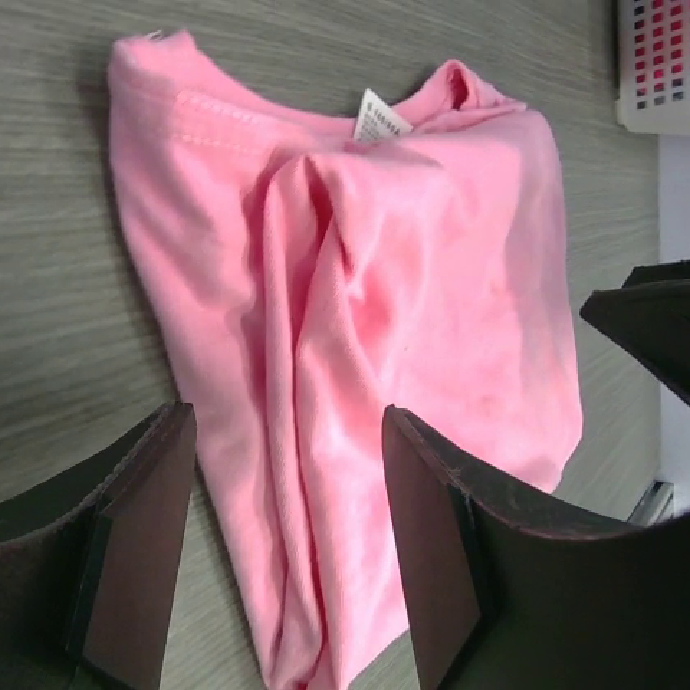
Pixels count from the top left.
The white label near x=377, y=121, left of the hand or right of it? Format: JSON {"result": "right"}
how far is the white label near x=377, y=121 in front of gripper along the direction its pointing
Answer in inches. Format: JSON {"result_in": 5.3}
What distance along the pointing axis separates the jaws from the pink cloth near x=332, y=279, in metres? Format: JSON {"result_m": 0.033}
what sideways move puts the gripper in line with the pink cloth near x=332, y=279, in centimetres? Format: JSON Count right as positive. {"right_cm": 1.3}
